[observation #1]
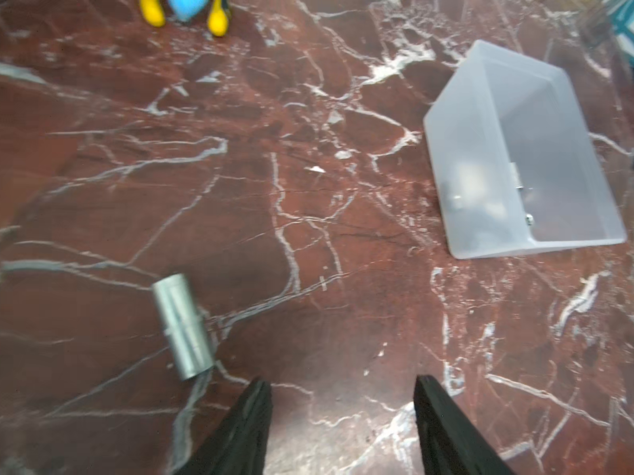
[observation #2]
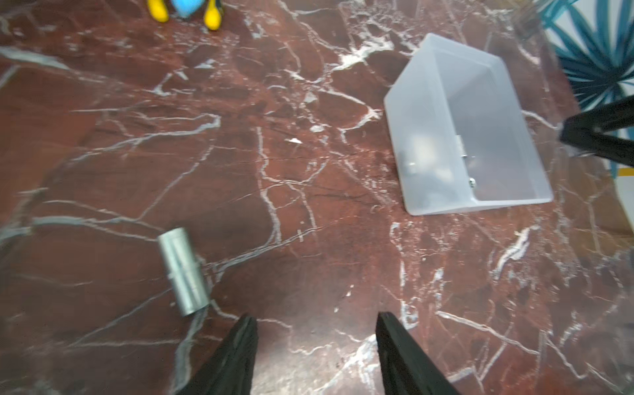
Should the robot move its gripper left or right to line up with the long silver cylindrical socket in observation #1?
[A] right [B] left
B
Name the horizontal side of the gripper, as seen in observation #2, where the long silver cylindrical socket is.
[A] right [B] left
B
